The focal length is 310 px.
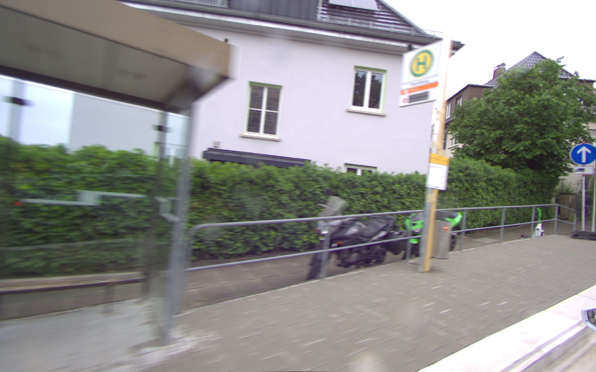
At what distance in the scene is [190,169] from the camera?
582 centimetres

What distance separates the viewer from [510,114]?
14.3m

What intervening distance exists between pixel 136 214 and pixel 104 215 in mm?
471

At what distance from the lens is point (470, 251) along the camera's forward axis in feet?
19.5

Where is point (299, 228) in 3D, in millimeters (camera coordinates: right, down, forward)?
(-15, 871, 6964)

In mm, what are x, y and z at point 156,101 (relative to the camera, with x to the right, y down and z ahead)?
(-1692, -984, 3593)

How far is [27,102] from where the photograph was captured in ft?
9.79

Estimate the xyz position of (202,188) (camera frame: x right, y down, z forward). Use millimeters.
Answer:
(-1889, -1, 5926)

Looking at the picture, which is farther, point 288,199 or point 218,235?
point 288,199

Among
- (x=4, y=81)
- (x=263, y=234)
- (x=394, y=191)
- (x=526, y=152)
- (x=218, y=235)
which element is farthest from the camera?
(x=526, y=152)

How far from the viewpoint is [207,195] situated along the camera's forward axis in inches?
235

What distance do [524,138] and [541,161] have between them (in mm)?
1609

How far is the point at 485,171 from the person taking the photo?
11.0m

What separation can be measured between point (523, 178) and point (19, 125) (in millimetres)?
17150

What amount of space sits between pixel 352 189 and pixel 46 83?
6.09 m

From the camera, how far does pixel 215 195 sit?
6.05 metres

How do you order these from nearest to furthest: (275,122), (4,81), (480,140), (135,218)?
(4,81) → (135,218) → (275,122) → (480,140)

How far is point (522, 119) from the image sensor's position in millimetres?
14235

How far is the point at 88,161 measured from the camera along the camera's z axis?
198 inches

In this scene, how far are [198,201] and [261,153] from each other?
12.3 feet

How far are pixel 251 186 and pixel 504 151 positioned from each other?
14.0 meters

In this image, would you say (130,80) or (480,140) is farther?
(480,140)

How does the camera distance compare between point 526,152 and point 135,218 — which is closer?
point 135,218
